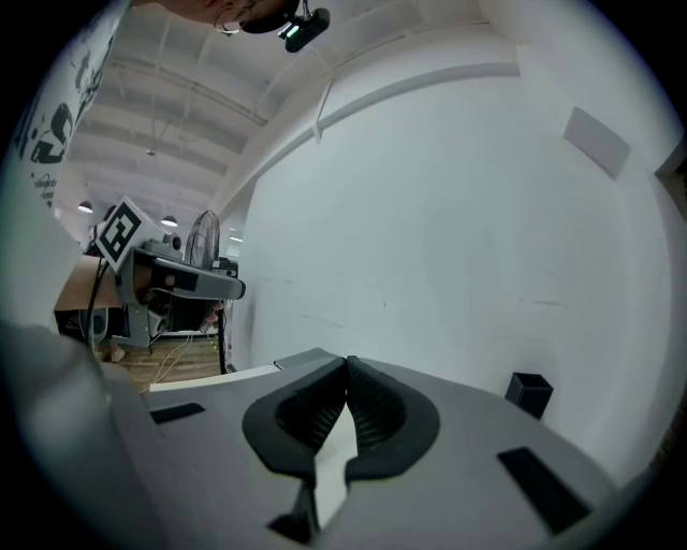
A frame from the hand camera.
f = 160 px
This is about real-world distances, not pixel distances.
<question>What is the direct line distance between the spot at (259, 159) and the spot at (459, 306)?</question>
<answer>distance from the spot at (259, 159) to the spot at (459, 306) is roughly 2.417 meters</answer>
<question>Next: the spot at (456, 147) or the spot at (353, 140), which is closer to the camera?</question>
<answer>Checking the spot at (456, 147) against the spot at (353, 140), the one with less depth is the spot at (456, 147).</answer>
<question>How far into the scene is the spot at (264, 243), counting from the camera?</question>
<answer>The picture puts the spot at (264, 243) at a depth of 1.180 meters.</answer>
